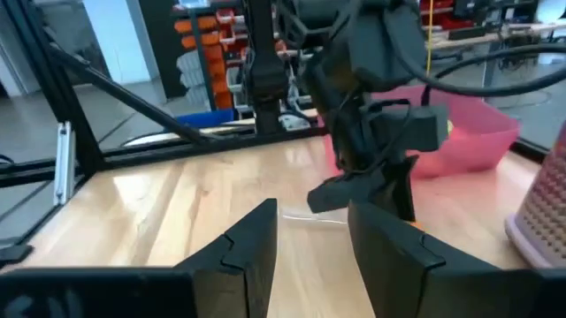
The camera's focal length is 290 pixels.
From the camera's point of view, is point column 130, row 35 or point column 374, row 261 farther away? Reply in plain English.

Measured from the camera, the farther of point column 374, row 261 and point column 130, row 35 is point column 130, row 35.

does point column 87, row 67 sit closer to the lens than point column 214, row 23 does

yes

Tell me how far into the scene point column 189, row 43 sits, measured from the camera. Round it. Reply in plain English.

The scene depth at point column 189, row 43 is 2.4 meters.

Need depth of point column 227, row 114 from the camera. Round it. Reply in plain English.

From the viewpoint of this photo, point column 227, row 114 is 2.2 meters away.

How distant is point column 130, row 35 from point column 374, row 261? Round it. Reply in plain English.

The segment joining point column 374, row 261 and point column 130, row 35 has a length of 5.1 meters.

